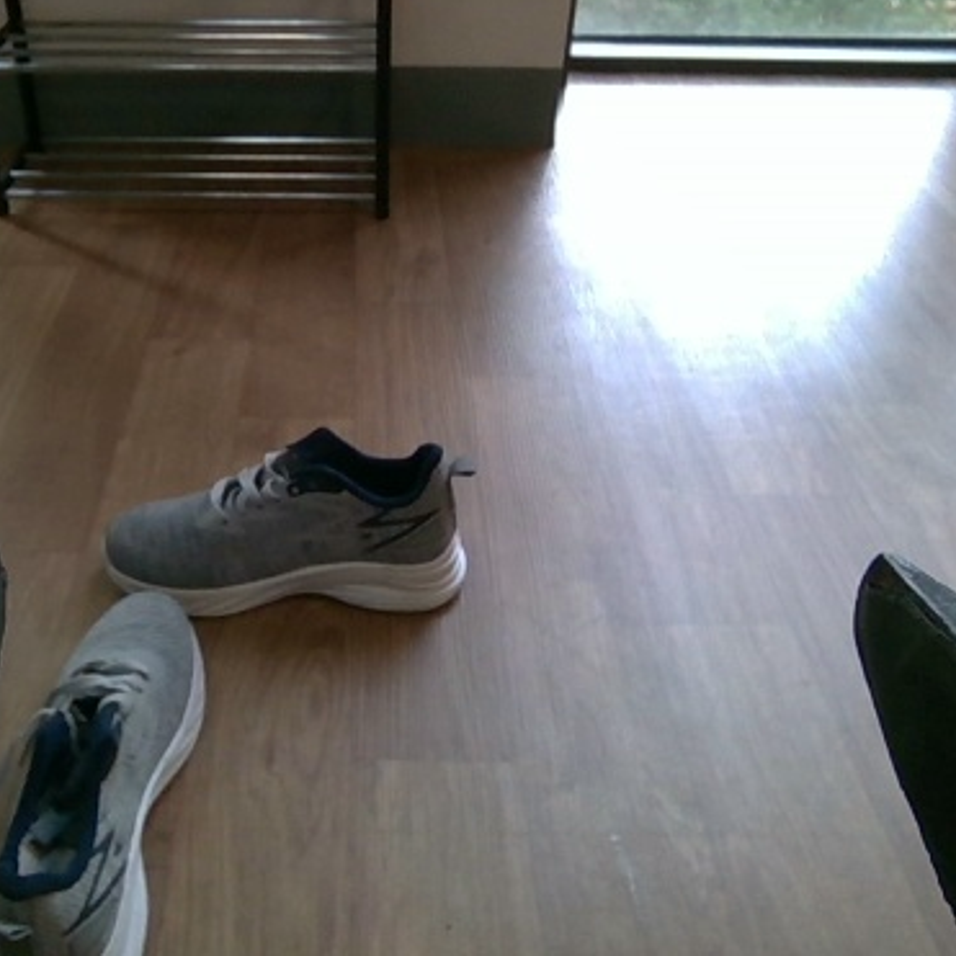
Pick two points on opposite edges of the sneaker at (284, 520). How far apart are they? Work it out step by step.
Physical size ≈ 25.4 cm
Endpoints: (108, 525), (453, 517)
Apparent size = sqrt((453 - 108)^2 + (525 - 517)^2) = 345 px
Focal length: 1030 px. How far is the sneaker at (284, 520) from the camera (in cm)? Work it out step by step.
Distance = focal length * physical size / apparent size = 1030 * 25.4 / 345 = 75.8 cm
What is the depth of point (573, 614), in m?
0.753
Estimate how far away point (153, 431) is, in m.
0.933
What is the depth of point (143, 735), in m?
0.582
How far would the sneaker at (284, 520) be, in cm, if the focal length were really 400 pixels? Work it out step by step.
Distance = focal length * physical size / apparent size = 400 * 25.4 / 345 = 29.4 cm
